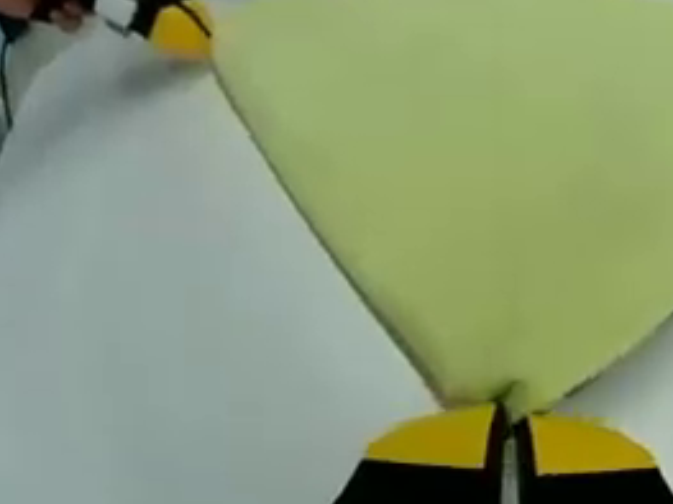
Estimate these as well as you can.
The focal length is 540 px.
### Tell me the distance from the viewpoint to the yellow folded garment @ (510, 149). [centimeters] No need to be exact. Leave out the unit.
19

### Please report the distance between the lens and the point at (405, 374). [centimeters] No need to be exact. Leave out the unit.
15

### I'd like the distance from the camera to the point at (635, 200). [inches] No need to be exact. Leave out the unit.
6

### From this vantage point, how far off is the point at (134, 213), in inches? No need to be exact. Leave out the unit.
11

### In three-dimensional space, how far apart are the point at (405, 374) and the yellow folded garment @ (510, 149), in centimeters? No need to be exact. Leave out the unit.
10

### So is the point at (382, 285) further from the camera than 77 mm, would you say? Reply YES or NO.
YES

